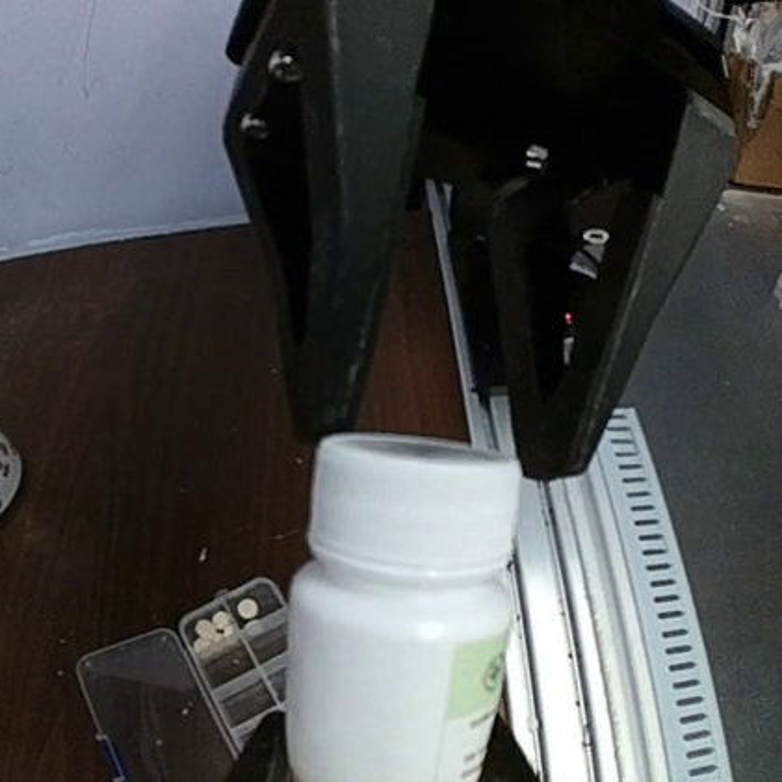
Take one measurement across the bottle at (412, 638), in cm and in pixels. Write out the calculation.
Real size ≈ 2.6 cm
Edges: (291, 629), (504, 645)
Size in the image = √((504 − 291)² + (645 − 629)²) = 214 px
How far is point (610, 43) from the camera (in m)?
0.092
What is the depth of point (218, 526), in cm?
40.6
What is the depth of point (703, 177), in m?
0.103
